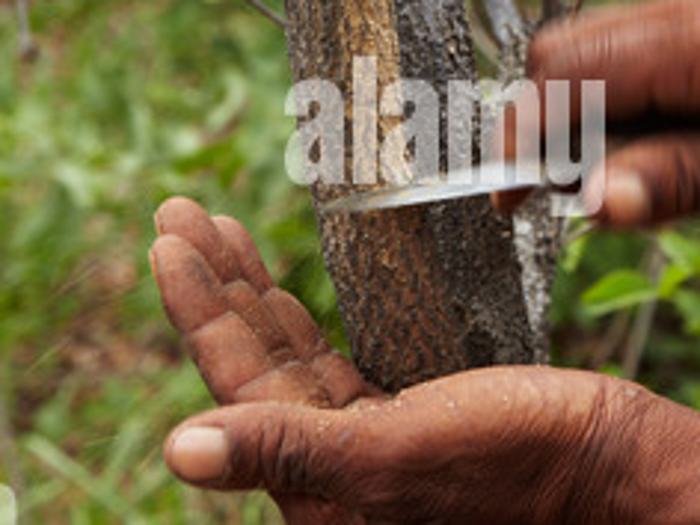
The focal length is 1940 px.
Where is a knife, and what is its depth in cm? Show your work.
Location: (443, 188)
Endpoints: (324, 206), (541, 173)
Apparent size = √((541 − 324)² + (206 − 173)²) = 219 px
Real size ≈ 8.5 cm
Depth = focal length × real size / apparent size = 1940 × 8.5 / 219 = 75.3 cm
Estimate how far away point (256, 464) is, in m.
0.75
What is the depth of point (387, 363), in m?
0.85
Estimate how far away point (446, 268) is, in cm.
84.3
